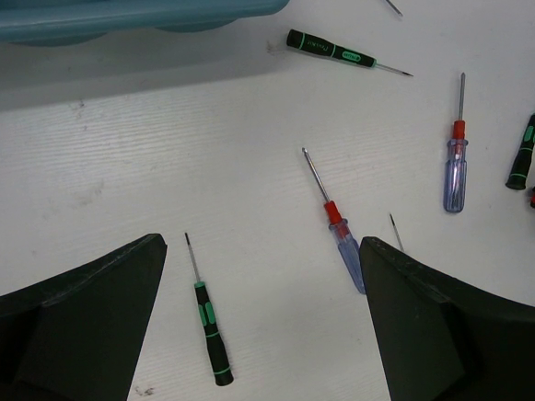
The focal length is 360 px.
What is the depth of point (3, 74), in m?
0.314
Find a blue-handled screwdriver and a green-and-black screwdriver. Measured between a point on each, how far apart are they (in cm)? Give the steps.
Blue-handled screwdriver: pixel (347, 243), depth ≈ 36.2 cm
Green-and-black screwdriver: pixel (216, 349), depth ≈ 33.4 cm
Difference across the image ≈ 15.9 cm
Depth difference = 36.2 − 33.4 = 2.8 cm
Distance = √(difference across the image² + depth difference²) = √(15.9² + 2.8²) = 16.1 cm
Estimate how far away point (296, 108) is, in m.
0.370
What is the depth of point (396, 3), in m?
0.397
